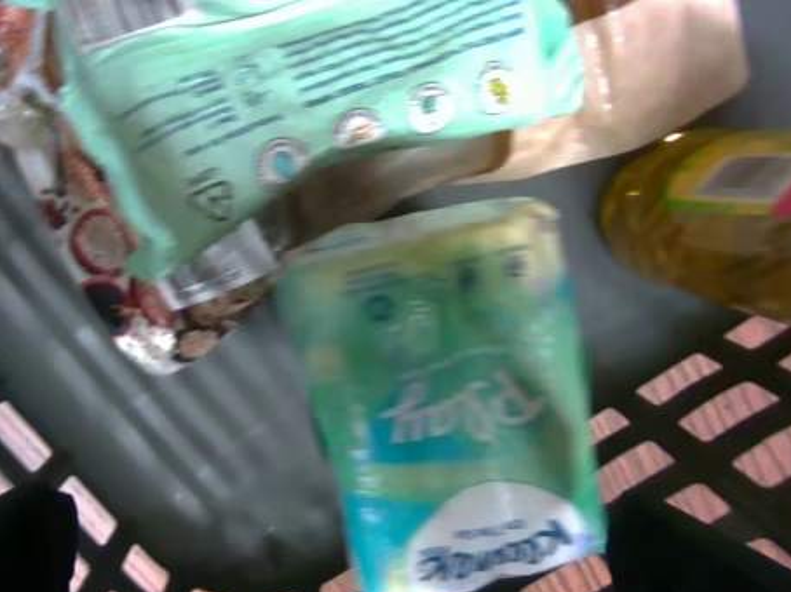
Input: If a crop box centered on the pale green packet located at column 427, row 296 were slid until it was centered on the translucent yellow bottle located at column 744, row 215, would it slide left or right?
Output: right
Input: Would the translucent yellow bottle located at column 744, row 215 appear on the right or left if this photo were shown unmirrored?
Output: right
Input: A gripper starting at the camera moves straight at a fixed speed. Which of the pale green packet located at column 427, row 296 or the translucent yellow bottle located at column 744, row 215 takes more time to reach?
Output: the translucent yellow bottle
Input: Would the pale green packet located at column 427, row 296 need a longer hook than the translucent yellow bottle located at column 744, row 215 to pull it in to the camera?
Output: no
